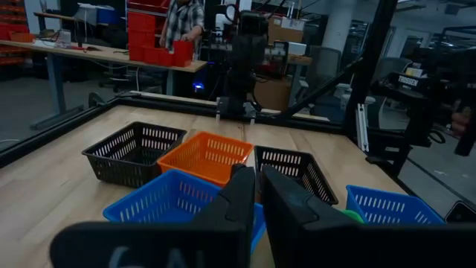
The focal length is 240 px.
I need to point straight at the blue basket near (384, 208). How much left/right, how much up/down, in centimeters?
Needs 21.4 centimetres right and 17.7 centimetres down to point at the blue basket near (384, 208).

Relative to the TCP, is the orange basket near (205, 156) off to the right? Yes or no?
No.

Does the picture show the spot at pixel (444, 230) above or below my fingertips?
The spot at pixel (444, 230) appears below the fingertips in the picture.

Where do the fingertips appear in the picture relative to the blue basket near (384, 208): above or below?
In the picture, the fingertips are above the blue basket near (384, 208).

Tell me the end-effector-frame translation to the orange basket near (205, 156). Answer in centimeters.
In the gripper's frame, the offset from the fingertips to the orange basket near (205, 156) is 8.5 centimetres left, 16.1 centimetres down and 37.3 centimetres forward.

